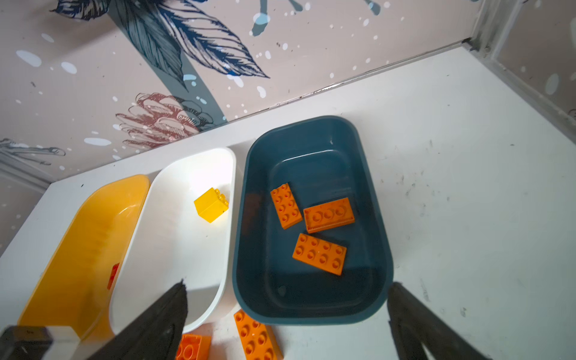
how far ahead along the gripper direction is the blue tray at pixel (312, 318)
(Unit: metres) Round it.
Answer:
0.05 metres from the fingertips.
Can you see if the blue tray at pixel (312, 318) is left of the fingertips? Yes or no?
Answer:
no
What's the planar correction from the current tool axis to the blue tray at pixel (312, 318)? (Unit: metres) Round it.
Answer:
You'd move 0.02 metres right and 0.10 metres down.
